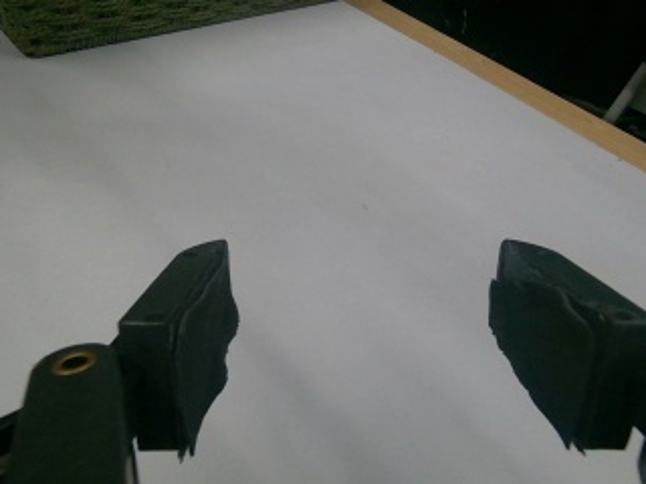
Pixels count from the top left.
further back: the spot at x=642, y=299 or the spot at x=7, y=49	the spot at x=7, y=49
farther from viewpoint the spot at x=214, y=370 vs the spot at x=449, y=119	the spot at x=449, y=119
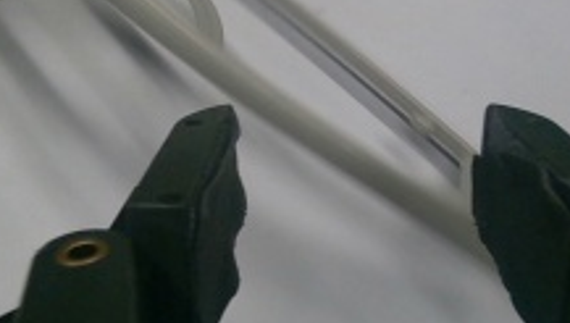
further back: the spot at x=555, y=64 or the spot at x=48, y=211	the spot at x=555, y=64
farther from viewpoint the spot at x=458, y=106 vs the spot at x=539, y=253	the spot at x=458, y=106
